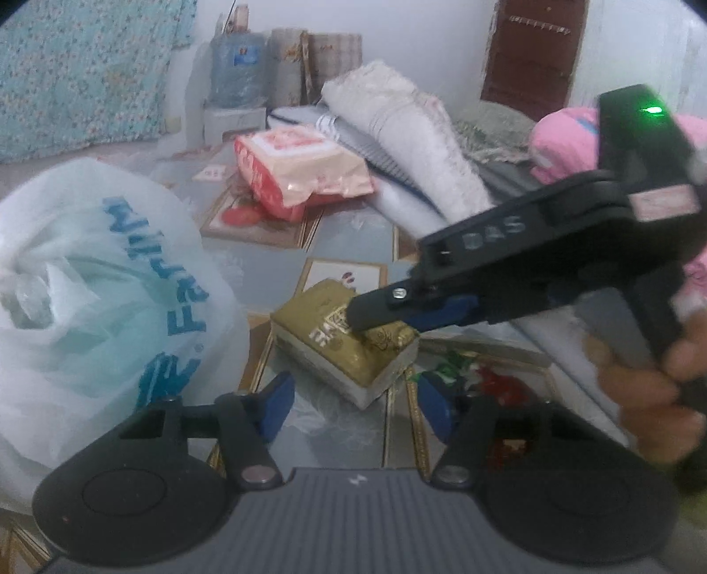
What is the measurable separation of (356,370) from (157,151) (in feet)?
5.77

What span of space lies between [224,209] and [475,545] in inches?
14.32

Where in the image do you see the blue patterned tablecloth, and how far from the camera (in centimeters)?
[261, 264], 26.6 centimeters

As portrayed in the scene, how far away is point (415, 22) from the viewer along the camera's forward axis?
62.05 inches

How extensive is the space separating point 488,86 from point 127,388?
302.1 cm

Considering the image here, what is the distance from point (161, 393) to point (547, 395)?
22.2 centimetres

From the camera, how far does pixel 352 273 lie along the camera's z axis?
0.877 feet

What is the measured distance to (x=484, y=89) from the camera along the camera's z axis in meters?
2.22

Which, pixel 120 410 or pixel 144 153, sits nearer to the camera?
pixel 120 410

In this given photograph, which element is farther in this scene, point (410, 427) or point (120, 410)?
point (410, 427)

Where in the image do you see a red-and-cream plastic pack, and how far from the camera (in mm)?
[300,168], 310 mm

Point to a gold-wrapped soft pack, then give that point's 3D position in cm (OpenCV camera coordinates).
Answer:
[335,348], at (-1.0, 2.3, 16.6)

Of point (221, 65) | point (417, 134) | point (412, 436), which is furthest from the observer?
point (221, 65)

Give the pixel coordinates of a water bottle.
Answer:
[236,66]

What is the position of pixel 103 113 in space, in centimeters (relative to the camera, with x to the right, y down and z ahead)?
(-120.4, -90.1, 103.1)

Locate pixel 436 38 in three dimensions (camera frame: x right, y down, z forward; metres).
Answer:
(0.567, -1.864, 1.734)

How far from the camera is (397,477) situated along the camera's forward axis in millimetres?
61

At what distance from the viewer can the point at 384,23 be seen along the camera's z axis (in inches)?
58.40

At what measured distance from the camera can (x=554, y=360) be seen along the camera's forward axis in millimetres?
213

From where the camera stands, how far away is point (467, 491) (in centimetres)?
5.6

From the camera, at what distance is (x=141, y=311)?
11.5 cm

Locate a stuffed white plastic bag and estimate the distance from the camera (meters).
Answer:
[89,287], 0.101 meters
